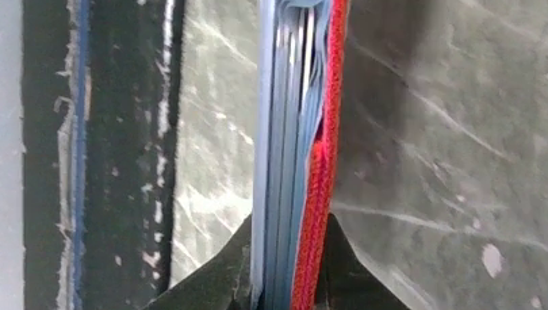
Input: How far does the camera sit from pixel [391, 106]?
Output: Maybe 17.1 centimeters.
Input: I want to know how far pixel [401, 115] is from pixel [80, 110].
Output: Just about 17.1 centimeters.
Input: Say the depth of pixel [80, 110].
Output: Somewhere near 28.2 centimeters.
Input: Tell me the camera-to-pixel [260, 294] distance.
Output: Approximately 9.6 centimeters.
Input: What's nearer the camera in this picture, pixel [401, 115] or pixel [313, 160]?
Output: Pixel [313, 160] is closest.
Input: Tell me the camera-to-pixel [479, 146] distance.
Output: Depth: 15.4 centimeters.
